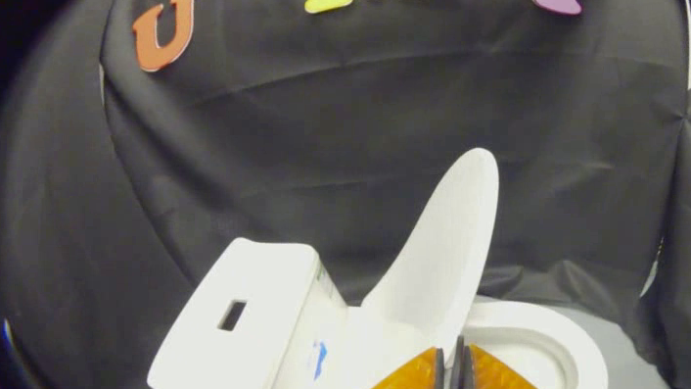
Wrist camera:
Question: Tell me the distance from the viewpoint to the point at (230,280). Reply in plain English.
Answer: Seen from the camera, the point at (230,280) lies at a depth of 20.3 inches.

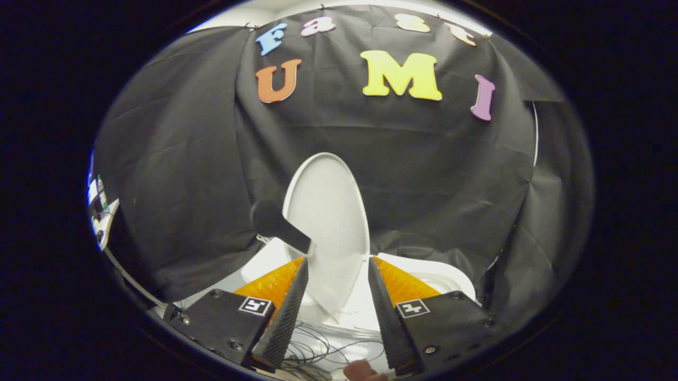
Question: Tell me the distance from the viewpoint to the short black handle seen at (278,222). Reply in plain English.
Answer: Seen from the camera, the short black handle seen at (278,222) lies at a depth of 7.2 inches.

